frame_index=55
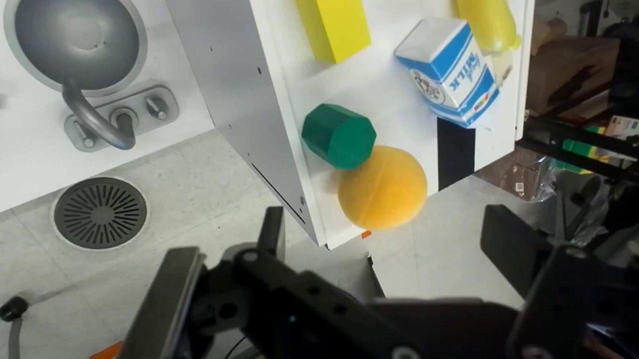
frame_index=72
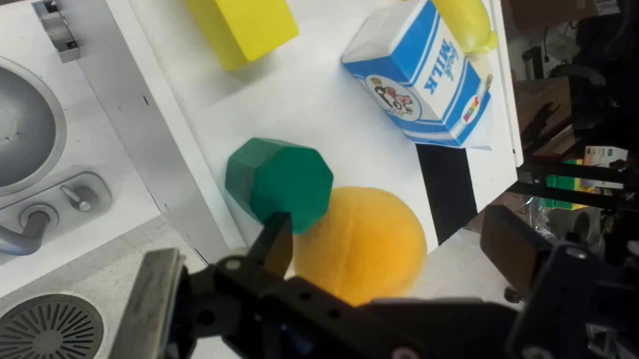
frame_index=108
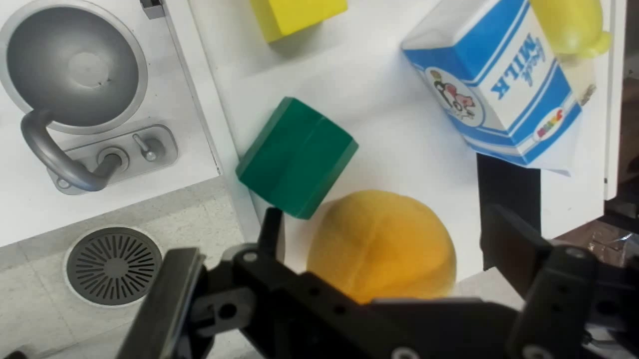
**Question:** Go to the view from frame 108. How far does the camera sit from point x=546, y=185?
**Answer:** The depth of point x=546, y=185 is 0.241 metres.

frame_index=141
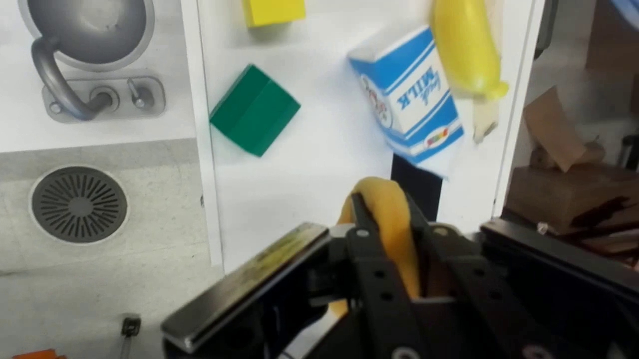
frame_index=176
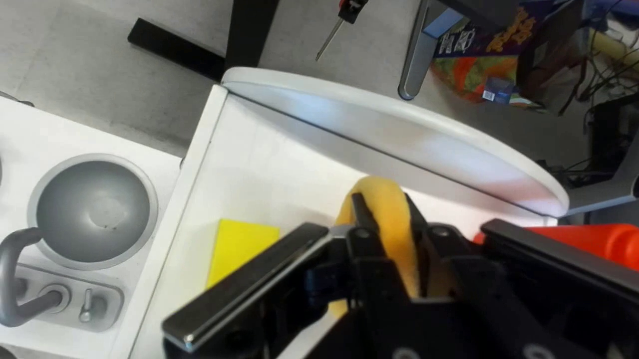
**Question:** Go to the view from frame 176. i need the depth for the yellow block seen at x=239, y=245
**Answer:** Looking through the camera, the yellow block seen at x=239, y=245 is about 0.205 metres away.

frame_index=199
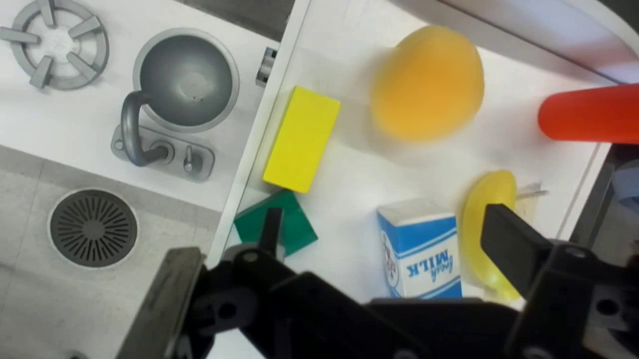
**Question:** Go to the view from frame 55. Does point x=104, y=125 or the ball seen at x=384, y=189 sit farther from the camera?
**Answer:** Comparing point x=104, y=125 with the ball seen at x=384, y=189, the object at greater depth is point x=104, y=125.

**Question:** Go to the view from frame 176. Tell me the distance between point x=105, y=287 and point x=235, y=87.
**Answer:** The actual distance between point x=105, y=287 and point x=235, y=87 is close to 0.404 metres.

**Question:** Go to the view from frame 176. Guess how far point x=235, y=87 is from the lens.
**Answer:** Point x=235, y=87 is at a depth of 0.211 metres.

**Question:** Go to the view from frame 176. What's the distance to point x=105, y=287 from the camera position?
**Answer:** From the look of it, point x=105, y=287 is 0.479 metres from the camera.

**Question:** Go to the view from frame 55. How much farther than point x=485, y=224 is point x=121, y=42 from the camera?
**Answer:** Measured from the camera, point x=121, y=42 sits behind point x=485, y=224 by 0.363 metres.

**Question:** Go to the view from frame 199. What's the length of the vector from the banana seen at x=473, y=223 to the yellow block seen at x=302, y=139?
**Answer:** Measured in 3D, the distance from the banana seen at x=473, y=223 to the yellow block seen at x=302, y=139 is 0.142 metres.

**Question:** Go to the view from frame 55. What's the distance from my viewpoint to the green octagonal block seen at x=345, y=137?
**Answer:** The green octagonal block seen at x=345, y=137 appears at a camera distance of 0.242 metres.

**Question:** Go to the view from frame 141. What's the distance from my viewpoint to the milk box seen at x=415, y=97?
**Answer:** The camera is separated from the milk box seen at x=415, y=97 by 0.221 metres.

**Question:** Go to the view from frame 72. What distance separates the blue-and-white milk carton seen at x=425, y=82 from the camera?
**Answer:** From where the picture was taken, the blue-and-white milk carton seen at x=425, y=82 is about 0.186 metres away.

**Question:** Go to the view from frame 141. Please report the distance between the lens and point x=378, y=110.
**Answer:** Point x=378, y=110 lies at roughly 0.240 metres from the camera.

